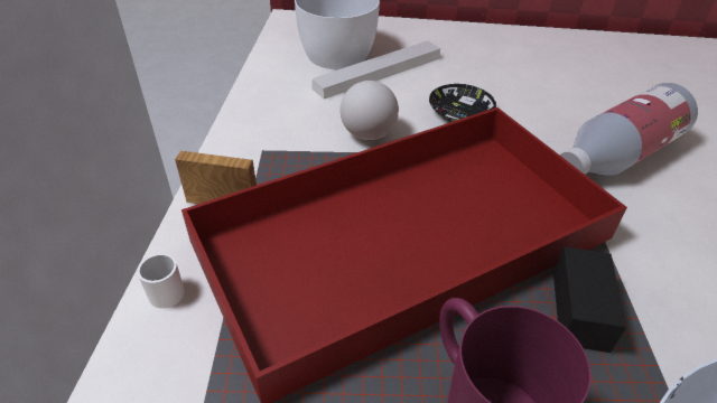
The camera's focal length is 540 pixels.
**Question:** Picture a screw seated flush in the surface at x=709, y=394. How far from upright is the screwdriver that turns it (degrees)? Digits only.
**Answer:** 71

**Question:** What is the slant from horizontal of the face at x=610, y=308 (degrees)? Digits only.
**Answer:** 0

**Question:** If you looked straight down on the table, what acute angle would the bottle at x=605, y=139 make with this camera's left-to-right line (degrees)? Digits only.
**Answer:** 36

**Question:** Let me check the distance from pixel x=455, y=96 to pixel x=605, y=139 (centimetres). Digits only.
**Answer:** 20.8

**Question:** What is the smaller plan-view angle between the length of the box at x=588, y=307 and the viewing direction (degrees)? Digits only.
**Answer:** 9

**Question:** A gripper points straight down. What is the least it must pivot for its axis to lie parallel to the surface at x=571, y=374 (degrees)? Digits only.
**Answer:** 1

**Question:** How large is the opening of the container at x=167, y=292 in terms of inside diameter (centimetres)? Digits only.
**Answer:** 2.7

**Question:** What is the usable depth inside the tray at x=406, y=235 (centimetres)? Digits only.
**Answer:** 3.7

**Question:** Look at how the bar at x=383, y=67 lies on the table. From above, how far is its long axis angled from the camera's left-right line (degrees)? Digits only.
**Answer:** 35

